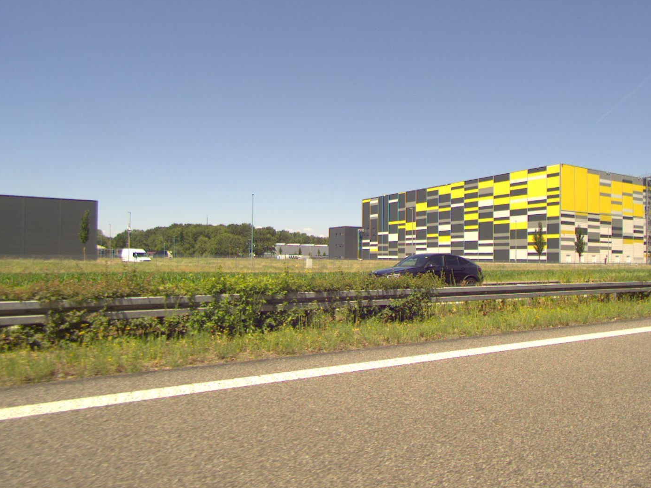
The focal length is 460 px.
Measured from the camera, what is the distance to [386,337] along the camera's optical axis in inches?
296

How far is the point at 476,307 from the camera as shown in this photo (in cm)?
1082

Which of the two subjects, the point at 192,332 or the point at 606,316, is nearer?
the point at 192,332

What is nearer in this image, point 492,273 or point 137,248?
point 492,273

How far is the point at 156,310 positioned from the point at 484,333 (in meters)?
5.50

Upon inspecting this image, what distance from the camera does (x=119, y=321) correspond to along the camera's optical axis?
23.7 ft

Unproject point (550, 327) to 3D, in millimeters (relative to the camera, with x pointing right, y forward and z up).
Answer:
(4289, 8699, -1530)

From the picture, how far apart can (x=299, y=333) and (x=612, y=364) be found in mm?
4389

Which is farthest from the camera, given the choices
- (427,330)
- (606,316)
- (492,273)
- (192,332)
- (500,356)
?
(492,273)

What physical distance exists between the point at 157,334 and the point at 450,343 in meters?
4.72

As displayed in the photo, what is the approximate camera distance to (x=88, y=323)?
6340 millimetres

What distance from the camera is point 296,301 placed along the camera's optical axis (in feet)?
26.9

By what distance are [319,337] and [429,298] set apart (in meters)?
3.74

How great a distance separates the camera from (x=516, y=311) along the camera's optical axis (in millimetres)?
10044

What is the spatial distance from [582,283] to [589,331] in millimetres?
4872

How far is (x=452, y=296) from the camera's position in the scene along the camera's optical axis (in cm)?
1023

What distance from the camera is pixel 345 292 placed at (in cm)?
874

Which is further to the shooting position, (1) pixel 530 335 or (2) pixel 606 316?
(2) pixel 606 316

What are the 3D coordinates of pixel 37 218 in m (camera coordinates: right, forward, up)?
(-42.36, 68.11, 3.62)

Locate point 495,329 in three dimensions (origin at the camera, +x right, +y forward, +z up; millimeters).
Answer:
(3113, 8386, -1506)

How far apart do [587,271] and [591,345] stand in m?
7.17

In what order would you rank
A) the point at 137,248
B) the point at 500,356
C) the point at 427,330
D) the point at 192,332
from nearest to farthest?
the point at 500,356
the point at 192,332
the point at 427,330
the point at 137,248

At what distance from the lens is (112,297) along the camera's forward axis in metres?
6.73
